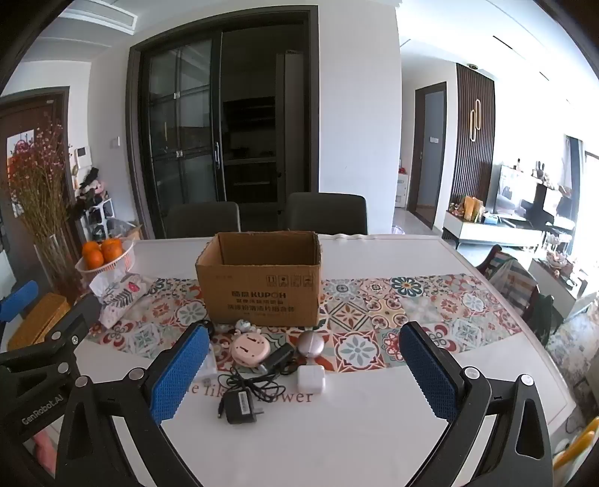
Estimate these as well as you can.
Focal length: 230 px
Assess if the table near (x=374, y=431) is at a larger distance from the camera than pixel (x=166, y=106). No
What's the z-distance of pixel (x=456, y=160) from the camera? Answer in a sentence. Pixel (x=456, y=160) appears at a camera distance of 2.121 meters.
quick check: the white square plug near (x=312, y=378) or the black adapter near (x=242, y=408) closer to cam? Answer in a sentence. Comparing how far the white square plug near (x=312, y=378) and the black adapter near (x=242, y=408) are from the camera, the nearer is the black adapter.
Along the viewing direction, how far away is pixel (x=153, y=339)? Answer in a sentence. By my estimate, pixel (x=153, y=339) is 0.409 meters from the camera.
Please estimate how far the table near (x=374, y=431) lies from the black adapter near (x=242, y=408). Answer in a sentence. The table near (x=374, y=431) and the black adapter near (x=242, y=408) are 0.202 meters apart.
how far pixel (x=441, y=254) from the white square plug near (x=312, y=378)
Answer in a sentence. The distance separating pixel (x=441, y=254) and the white square plug near (x=312, y=378) is roughly 0.680 meters.
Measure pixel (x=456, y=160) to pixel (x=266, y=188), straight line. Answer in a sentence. distance from pixel (x=456, y=160) to pixel (x=266, y=188) is roughly 2.619 meters
